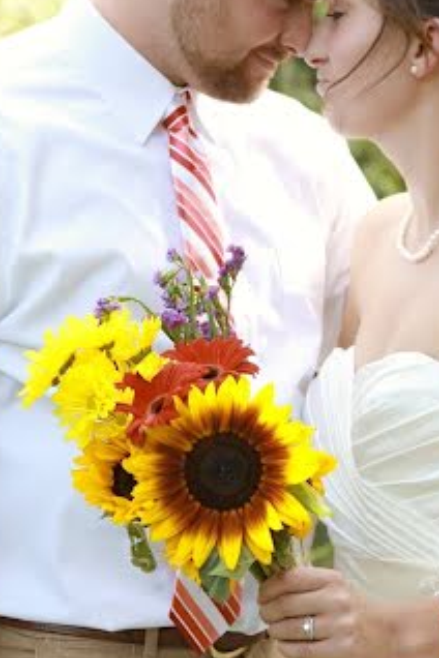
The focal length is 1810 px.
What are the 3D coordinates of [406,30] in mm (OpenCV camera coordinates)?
(312, -498, 3008)

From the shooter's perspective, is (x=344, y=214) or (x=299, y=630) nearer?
(x=299, y=630)

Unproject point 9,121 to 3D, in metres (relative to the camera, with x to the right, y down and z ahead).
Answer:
(-0.34, -0.34, 2.93)

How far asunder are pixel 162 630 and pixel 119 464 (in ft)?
1.87

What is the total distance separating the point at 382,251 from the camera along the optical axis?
10.8 ft

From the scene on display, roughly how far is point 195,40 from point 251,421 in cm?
96

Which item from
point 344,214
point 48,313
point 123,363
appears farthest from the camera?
point 344,214

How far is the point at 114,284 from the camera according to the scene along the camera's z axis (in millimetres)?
2937

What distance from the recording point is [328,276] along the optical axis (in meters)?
3.40

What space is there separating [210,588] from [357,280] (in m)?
1.02

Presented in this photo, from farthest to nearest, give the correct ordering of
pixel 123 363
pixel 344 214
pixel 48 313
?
pixel 344 214 > pixel 48 313 > pixel 123 363

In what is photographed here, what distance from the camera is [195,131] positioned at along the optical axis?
3.16 m

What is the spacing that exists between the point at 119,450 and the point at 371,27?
98 centimetres

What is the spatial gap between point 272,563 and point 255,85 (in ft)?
3.21

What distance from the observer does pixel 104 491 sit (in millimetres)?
2445

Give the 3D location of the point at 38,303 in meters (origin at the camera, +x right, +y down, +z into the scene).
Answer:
(-0.29, -0.04, 2.88)

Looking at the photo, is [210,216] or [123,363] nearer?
[123,363]

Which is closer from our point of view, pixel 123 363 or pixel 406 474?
pixel 123 363

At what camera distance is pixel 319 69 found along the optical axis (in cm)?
312

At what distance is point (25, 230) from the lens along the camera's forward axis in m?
2.89

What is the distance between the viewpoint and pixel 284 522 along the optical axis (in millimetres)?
2445

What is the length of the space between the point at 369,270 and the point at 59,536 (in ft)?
2.64

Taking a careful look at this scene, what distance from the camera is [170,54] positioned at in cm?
312
